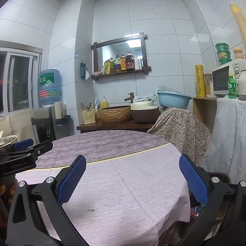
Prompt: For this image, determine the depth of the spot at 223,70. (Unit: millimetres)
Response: About 563 mm

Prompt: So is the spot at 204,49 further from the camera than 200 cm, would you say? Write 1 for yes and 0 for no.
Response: 0

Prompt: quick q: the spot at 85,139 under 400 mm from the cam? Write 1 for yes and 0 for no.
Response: 0

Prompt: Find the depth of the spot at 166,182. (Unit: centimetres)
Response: About 27.2 cm

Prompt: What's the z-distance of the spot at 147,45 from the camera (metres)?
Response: About 1.219 m

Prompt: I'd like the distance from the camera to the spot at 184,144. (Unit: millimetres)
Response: About 880 mm

